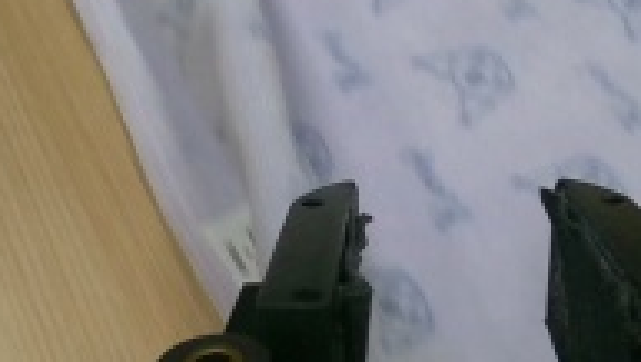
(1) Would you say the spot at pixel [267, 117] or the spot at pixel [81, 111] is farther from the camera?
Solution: spot at pixel [81, 111]
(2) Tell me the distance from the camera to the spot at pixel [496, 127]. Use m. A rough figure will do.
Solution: 0.22
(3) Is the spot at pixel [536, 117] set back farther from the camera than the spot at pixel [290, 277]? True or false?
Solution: True.
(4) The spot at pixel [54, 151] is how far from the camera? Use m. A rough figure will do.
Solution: 0.22
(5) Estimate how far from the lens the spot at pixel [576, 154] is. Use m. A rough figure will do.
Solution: 0.21
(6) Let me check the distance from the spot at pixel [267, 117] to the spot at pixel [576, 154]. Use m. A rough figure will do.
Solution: 0.09
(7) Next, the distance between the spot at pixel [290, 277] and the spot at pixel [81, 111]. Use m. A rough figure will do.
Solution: 0.17
